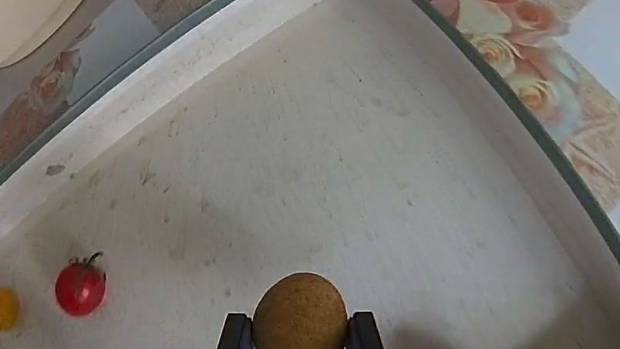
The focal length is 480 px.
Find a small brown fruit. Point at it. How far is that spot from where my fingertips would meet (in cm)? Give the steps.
Where the fingertips would meet: pixel (300, 341), depth ≈ 12.9 cm
Small brown fruit: pixel (301, 315), depth ≈ 11.0 cm
Ahead = object depth − fingertip depth = 11.0 − 12.9 = -1.9 cm
Right of the fingertips ≈ 0.0 cm
Down from the fingertips ≈ -1.2 cm
Distance = √(ahead² + right² + down²) = √((-1.9)² + 0.0² + (-1.2)²) = 2.2 cm
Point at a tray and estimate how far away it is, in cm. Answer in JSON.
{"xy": [315, 123], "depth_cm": 18.4}
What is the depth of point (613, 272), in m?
0.12
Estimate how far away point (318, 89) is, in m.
0.19
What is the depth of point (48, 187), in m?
0.22
